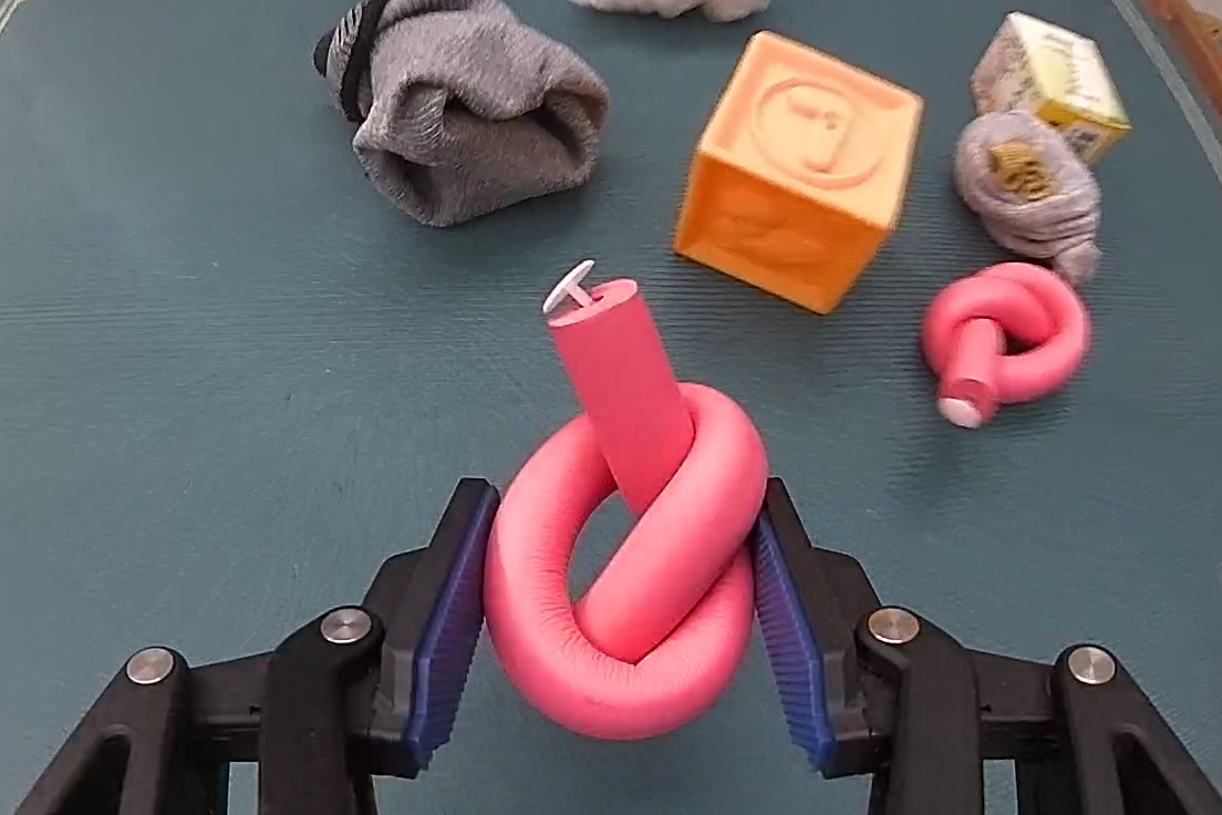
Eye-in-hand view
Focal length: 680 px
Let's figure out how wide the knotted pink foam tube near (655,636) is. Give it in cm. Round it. 4 centimeters
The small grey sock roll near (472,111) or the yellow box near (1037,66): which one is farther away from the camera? the yellow box
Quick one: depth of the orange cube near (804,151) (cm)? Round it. 18 centimeters
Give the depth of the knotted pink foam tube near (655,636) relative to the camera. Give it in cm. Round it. 10 centimeters
